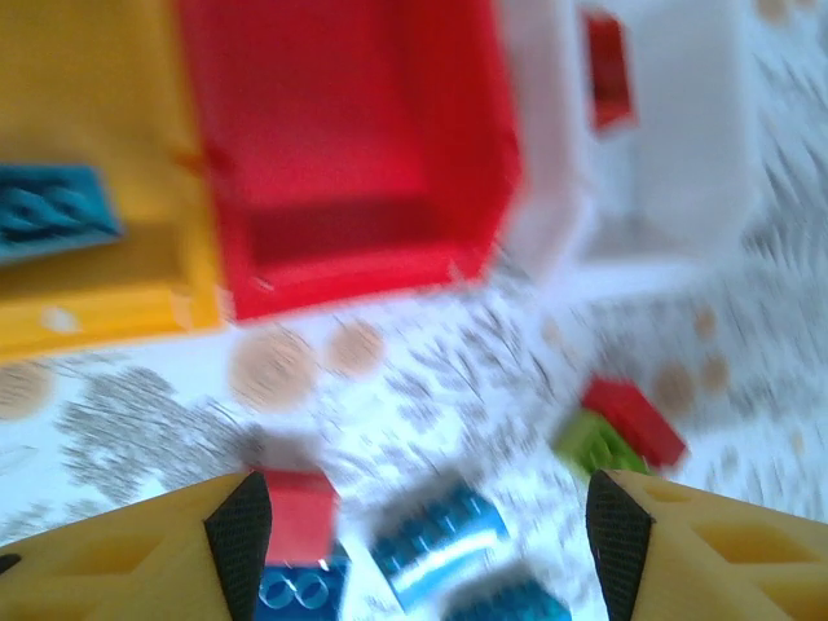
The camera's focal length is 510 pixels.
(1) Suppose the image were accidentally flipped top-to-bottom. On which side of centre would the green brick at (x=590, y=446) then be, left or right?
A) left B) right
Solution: B
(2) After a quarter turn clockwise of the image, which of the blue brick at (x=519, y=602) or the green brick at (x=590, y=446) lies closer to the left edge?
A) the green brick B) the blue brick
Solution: B
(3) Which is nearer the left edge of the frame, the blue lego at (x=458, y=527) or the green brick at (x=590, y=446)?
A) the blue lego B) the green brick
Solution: A
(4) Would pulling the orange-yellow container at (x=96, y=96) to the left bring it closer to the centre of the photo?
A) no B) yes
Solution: A
